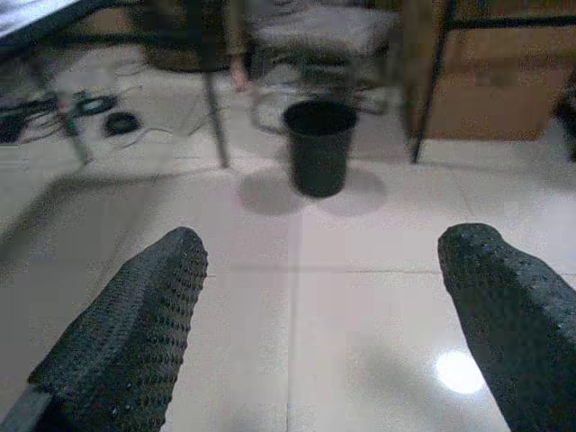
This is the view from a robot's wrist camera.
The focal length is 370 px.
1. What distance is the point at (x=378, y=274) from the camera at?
93 cm
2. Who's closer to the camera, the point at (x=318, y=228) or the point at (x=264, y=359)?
the point at (x=264, y=359)
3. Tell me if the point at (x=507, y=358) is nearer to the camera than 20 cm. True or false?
true
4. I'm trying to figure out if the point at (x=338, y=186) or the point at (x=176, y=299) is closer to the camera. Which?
the point at (x=176, y=299)
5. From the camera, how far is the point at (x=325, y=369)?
77 cm
